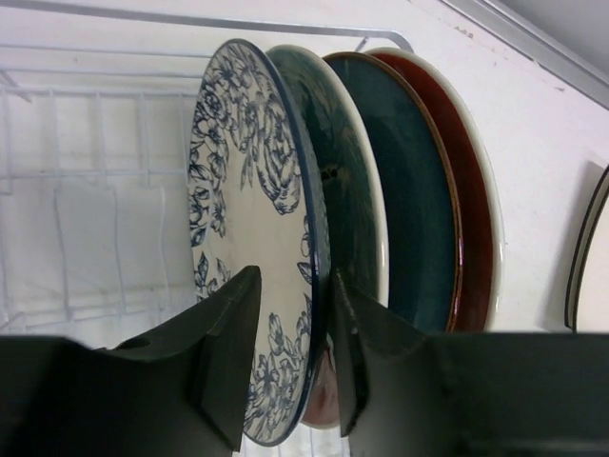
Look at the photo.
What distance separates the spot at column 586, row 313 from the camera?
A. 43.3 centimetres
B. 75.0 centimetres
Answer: A.
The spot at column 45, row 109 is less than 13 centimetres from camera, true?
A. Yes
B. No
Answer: B.
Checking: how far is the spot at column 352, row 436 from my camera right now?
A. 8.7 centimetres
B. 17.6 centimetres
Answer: A.
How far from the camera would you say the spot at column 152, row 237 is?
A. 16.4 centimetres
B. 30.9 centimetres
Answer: B.
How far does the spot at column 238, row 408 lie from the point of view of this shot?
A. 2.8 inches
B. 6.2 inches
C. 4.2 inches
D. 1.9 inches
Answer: C.
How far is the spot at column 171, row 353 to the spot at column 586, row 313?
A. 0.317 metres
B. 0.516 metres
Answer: B.
